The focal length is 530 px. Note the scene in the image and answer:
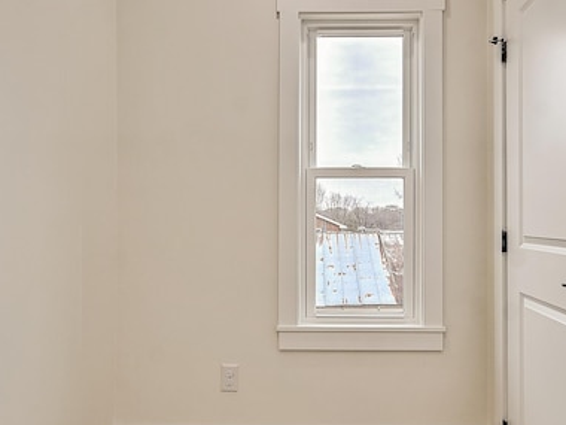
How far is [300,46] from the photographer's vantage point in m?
2.55

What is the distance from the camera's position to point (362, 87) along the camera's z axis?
2.59 meters

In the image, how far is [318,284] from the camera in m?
2.58

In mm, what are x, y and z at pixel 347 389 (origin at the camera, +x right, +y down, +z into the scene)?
(306, 831, 2450)

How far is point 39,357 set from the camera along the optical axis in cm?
193

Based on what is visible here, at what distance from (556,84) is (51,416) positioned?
211cm

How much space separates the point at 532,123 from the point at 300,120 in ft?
3.46

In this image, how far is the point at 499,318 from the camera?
7.26 feet

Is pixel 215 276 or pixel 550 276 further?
pixel 215 276

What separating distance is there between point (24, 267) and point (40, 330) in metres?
0.25

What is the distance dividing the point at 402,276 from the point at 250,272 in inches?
28.8

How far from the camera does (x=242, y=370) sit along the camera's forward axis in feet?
8.22

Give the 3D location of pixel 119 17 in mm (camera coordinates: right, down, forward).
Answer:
(-752, -909, 2613)

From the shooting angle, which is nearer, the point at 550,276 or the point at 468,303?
the point at 550,276

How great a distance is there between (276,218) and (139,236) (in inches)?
25.6

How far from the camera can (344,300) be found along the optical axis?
257 cm

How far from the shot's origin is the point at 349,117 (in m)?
2.59

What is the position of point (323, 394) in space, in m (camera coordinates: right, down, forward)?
(0.19, 0.85, 2.46)

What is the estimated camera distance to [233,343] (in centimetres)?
252

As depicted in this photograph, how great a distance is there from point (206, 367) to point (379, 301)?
34.5 inches

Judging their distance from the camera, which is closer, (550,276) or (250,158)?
(550,276)
